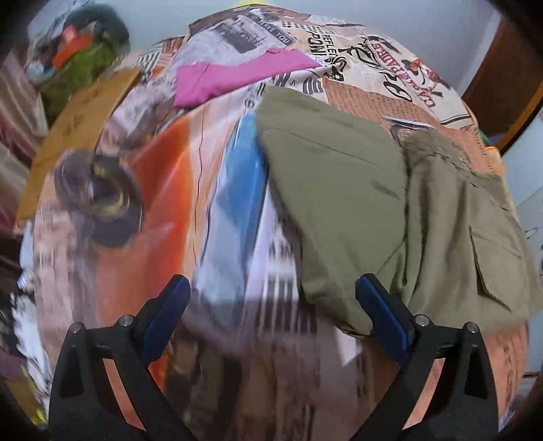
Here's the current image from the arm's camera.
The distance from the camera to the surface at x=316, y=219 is 11.7 cm.
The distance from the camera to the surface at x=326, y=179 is 13.2 cm.
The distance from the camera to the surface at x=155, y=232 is 18.0 cm.
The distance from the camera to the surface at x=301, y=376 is 8.1 cm.
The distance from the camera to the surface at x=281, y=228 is 12.7 cm.
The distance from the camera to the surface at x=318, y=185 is 12.9 cm.
